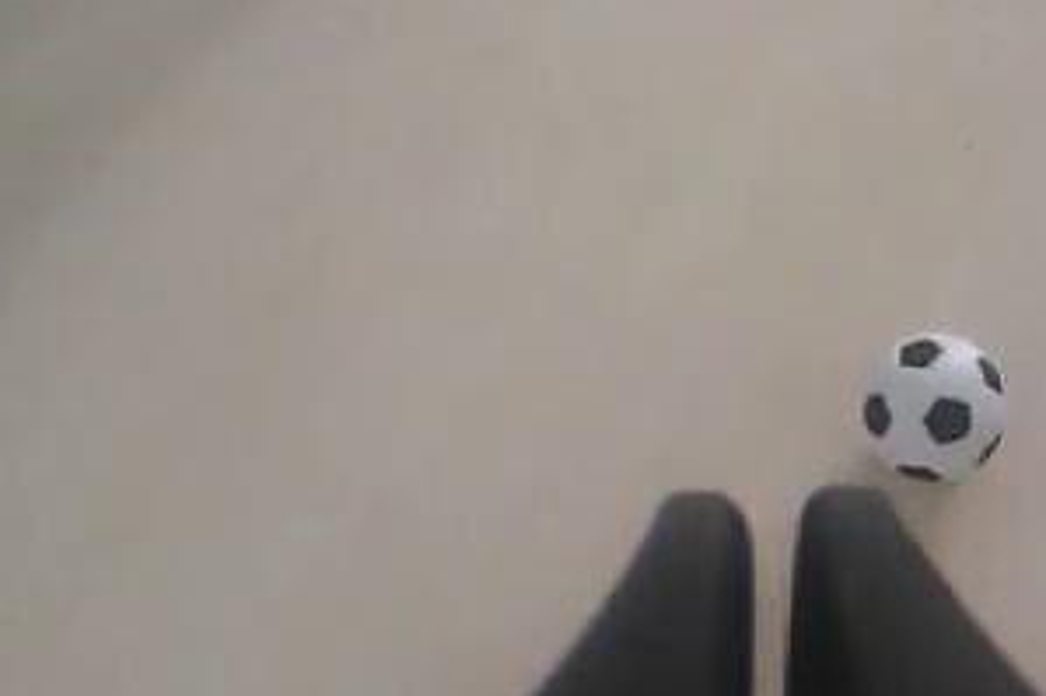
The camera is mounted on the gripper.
> width of the ball (m)? Return JSON.
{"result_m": 0.033}
> How far is the ball from me, looking through this camera (m)? Return JSON.
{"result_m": 0.392}
